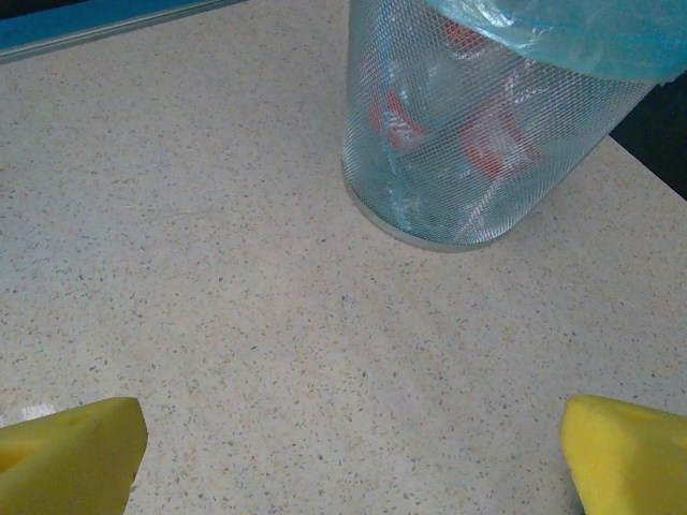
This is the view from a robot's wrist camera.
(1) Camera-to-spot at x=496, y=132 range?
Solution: 276 mm
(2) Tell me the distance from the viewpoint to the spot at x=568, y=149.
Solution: 292 mm
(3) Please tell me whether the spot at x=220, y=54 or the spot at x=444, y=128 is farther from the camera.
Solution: the spot at x=220, y=54
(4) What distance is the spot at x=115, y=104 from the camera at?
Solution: 476 mm
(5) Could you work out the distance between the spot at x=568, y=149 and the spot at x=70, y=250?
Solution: 426 mm
